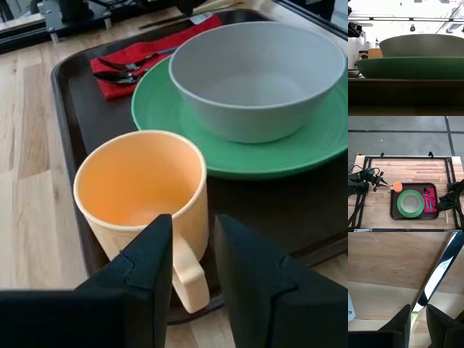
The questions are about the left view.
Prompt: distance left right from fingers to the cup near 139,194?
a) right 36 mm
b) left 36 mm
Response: b

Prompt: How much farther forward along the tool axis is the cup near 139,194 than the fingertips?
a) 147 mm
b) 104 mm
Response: a

